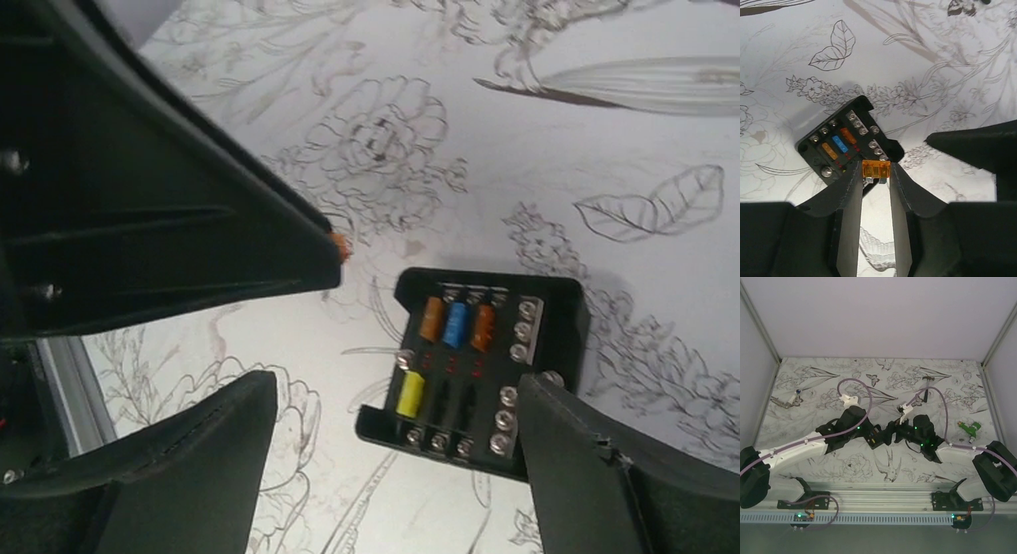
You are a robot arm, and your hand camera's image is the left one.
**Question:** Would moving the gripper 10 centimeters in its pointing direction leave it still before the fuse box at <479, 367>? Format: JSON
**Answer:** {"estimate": false}

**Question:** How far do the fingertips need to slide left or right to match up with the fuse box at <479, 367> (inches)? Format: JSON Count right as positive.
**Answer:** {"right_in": 1.5}

